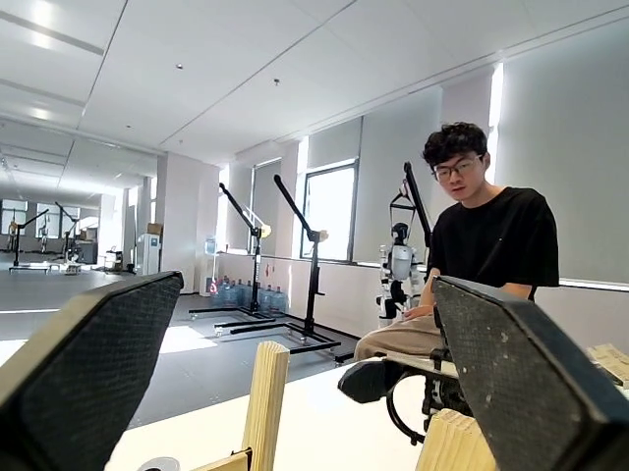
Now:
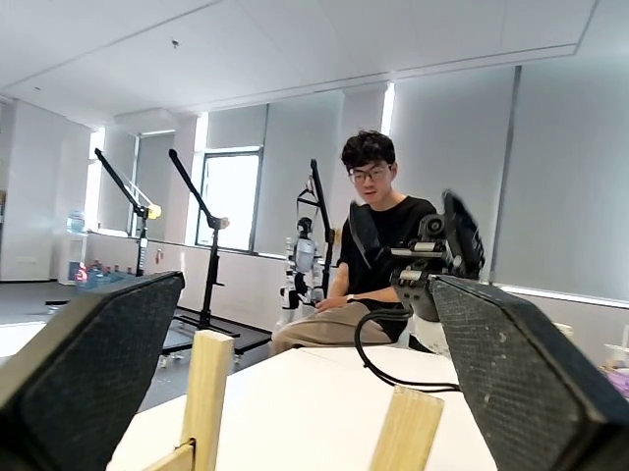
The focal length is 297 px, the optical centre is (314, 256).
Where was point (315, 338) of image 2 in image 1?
[400, 347]
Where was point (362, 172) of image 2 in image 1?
[447, 167]
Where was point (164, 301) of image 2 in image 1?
on the gripper
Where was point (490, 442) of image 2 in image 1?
on the gripper
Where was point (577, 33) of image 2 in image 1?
out of view
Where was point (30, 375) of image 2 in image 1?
on the gripper
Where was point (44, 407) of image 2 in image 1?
on the gripper
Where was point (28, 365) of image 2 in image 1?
on the gripper
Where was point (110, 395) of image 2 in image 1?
on the gripper
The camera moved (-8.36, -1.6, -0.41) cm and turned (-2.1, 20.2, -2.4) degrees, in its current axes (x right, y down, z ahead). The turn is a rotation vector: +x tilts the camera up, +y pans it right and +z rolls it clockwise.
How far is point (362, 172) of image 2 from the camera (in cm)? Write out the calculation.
Same point in image 1: (447, 167)
Lens distortion: small
Corrected for the turn = (447, 167) rotated by (2.1, -20.2, 2.4) degrees = (339, 166)
Shift in x = 339 − 362 = -23 px
Pixels from centre = 339 − 314 = 25 px
Depth = (focal length × move right − pixels from centre × move ahead) ÷ shift = (297 × (-8.36) − 25 × (-0.41)) ÷ (-23) = (-2482.92 − (-10.25)) ÷ (-23) = -2472.67 ÷ (-23) = 107.5 cm
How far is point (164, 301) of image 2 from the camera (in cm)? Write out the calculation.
Same point in image 1: it moves with the camera, so can't triangulate
Estimated depth ≈ 8.6 cm
